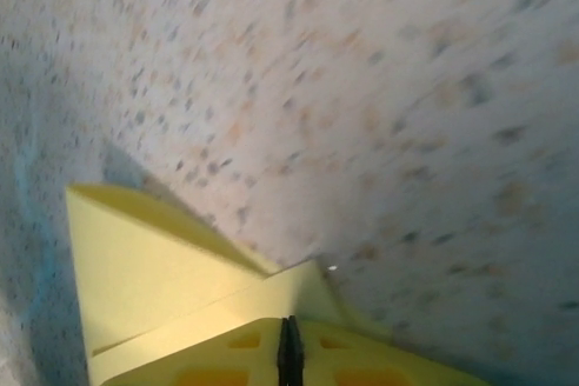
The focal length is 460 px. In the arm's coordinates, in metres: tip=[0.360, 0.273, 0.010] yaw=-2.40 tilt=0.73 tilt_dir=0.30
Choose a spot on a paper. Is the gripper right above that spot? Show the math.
Paper: at (153, 270)
Going straight down, the gripper lands at: (298, 335)
Error right in the picture ≈ -0.043 m
Error up in the picture ≈ 0.005 m
Picture right, in the arm's axes = (cos(yaw), sin(yaw)) = (cos(-2.40), sin(-2.40)) = (-0.737, -0.675)
Picture up, in the arm's axes = (-sin(yaw), cos(yaw)) = (0.675, -0.737)
Move = error right × picture right + error up × picture up = -0.043 × (-0.737, -0.675) + 0.005 × (0.675, -0.737) = (0.035, 0.025) m
Goal = tip + move = (0.360, 0.273) + (0.035, 0.025) = (0.395, 0.298) m
Distance to move = √(0.035² + 0.025²) = 0.043 m
Lined up (within 0.02 m)? 0.043 ≥ 0.02, so no
